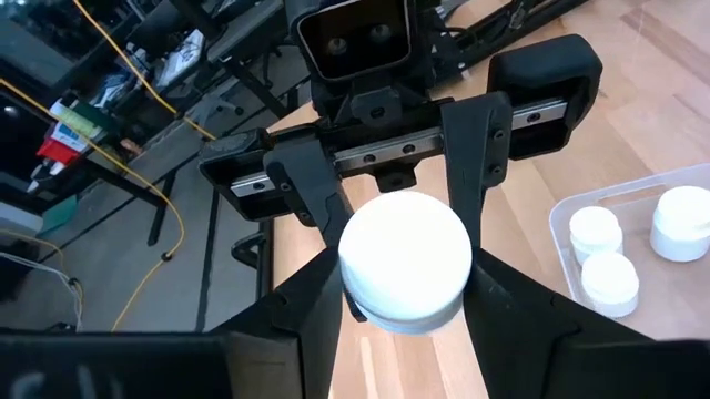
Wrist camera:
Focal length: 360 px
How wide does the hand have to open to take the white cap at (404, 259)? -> About 0.034 meters
